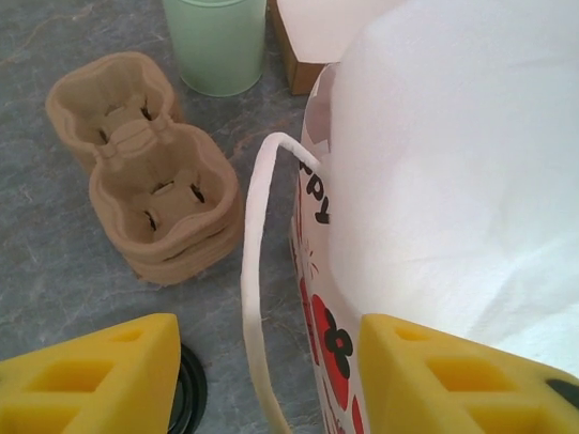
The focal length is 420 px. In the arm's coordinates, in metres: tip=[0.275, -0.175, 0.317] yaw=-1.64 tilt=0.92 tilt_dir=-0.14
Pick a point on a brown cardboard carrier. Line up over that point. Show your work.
Brown cardboard carrier: pixel (164, 185)
Where the gripper would land: (242, 373)
Error right in the image ≈ -0.071 m
Error up in the image ≈ 0.148 m
Image right, in the arm's axes = (cos(yaw), sin(yaw)) = (cos(-1.64), sin(-1.64)) = (-0.069, -0.998)
Image up, in the arm's axes = (-sin(yaw), cos(yaw)) = (0.998, -0.069)
Move = error right × image right + error up × image up = -0.071 × (-0.069, -0.998) + 0.148 × (0.998, -0.069) = (0.153, 0.061) m
Target = tip + move = (0.275, -0.175) + (0.153, 0.061) = (0.428, -0.114) m
Distance to move = √(0.153² + 0.061²) = 0.165 m
Lined up already (within 0.02 m)? 0.165 ≥ 0.02, so no
